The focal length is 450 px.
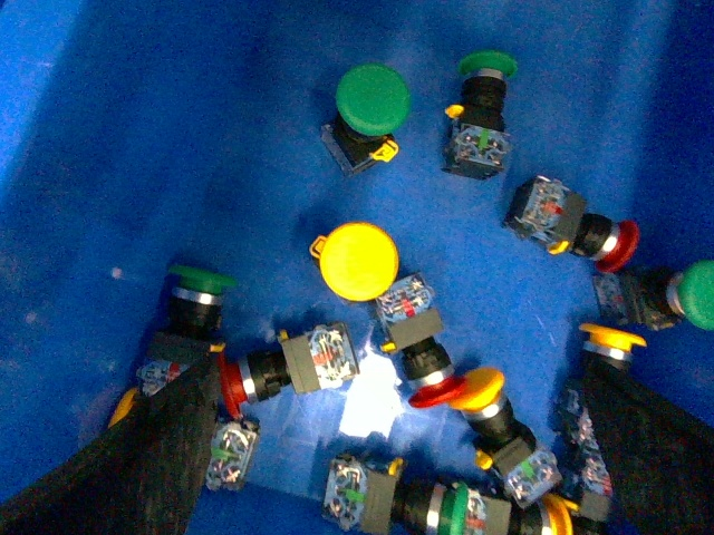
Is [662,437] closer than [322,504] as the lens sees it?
Yes

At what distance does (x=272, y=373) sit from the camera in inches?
9.77

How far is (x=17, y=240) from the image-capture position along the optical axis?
10.7 centimetres

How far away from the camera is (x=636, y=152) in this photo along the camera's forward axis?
0.34 metres

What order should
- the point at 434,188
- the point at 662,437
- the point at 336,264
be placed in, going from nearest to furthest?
the point at 662,437, the point at 336,264, the point at 434,188

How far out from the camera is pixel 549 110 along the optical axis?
13.03 inches

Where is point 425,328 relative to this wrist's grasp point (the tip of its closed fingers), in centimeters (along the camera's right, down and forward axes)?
(3.3, 1.1, 16.7)

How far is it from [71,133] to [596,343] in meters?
0.30

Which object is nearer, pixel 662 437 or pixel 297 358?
pixel 662 437

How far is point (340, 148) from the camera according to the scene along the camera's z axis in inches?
11.15

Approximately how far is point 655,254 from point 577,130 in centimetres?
10.6

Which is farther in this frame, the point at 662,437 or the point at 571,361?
the point at 571,361

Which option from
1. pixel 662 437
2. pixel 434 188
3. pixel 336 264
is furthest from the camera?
pixel 434 188

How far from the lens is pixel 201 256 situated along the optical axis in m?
0.28

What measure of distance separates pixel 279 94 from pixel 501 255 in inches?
7.37

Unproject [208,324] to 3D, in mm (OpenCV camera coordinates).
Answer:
(-84, 29, 252)

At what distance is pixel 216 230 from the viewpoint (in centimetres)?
27.9

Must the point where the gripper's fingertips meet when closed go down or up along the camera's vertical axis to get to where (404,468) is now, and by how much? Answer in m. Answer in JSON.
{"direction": "down", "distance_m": 0.093}

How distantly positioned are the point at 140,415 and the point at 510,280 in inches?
10.73

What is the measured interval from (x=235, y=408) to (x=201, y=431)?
160 mm

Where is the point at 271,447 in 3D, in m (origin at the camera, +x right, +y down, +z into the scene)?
(-0.052, 0.106, 0.271)

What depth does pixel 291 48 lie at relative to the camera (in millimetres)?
305

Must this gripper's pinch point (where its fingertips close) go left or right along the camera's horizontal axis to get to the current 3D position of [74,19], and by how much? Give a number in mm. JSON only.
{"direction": "left", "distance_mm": 74}

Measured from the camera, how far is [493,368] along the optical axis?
10.98 inches

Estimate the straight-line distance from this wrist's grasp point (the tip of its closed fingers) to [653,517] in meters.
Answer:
0.06

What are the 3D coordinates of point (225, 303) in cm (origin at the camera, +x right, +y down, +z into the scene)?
(-8.1, 1.8, 27.5)

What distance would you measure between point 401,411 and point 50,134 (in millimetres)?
239
